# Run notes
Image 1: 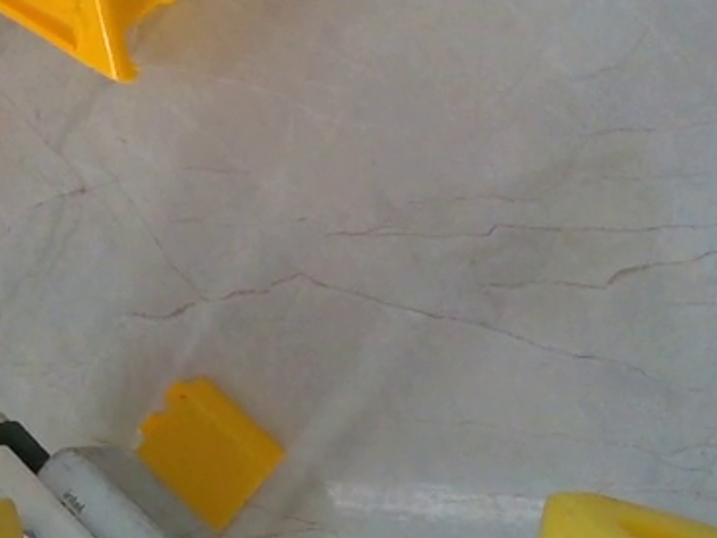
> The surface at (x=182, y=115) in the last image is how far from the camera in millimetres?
about 246 millimeters
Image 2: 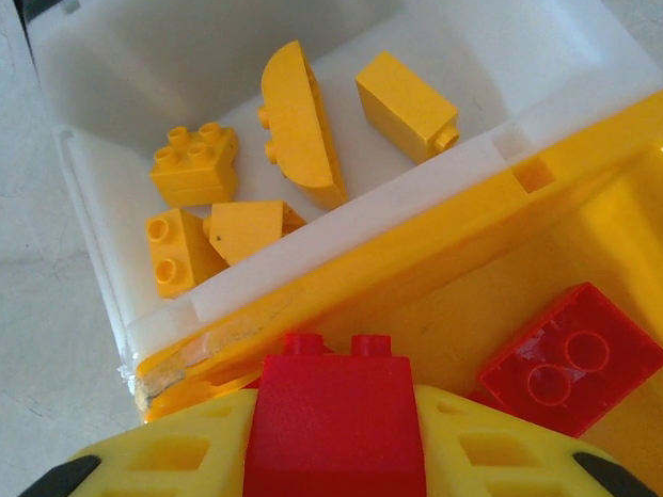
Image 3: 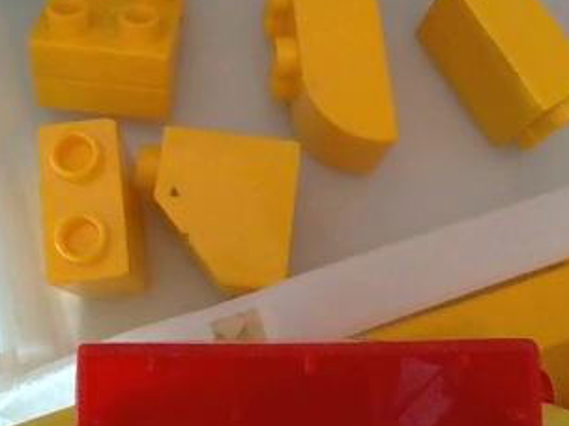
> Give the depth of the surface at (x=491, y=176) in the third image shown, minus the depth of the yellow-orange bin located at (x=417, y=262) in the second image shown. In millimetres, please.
89 millimeters
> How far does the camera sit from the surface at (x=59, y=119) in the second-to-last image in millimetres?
about 155 millimeters
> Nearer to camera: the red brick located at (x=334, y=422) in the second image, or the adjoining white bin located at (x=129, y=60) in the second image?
the red brick
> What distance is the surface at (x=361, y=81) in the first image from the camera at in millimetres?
about 231 millimeters
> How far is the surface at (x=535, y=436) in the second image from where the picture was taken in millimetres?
about 67 millimeters
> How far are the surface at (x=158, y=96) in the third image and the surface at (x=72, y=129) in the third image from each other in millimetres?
about 33 millimeters
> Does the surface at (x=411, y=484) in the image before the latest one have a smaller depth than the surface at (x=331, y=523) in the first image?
yes
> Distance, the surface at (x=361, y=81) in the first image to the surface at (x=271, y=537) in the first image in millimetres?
about 154 millimeters
